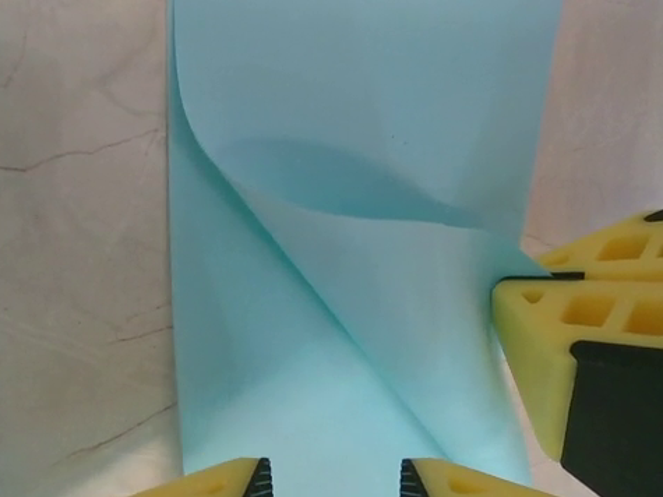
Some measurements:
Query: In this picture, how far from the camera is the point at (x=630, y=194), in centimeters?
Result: 18
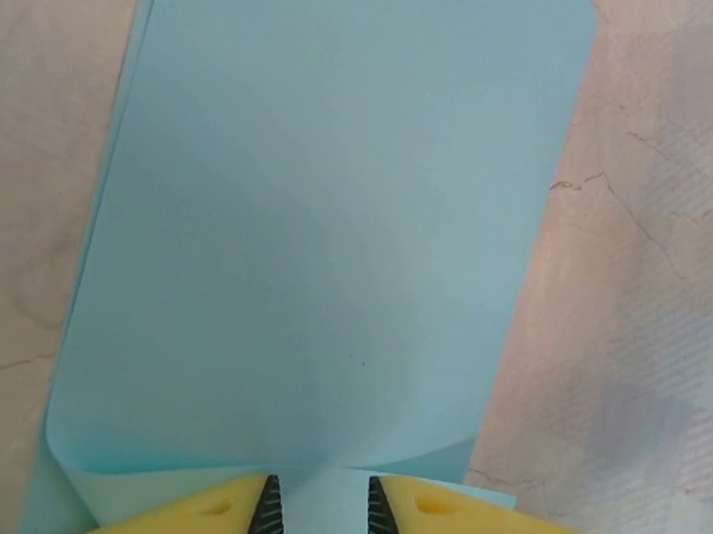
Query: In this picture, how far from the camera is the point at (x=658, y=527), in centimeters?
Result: 27
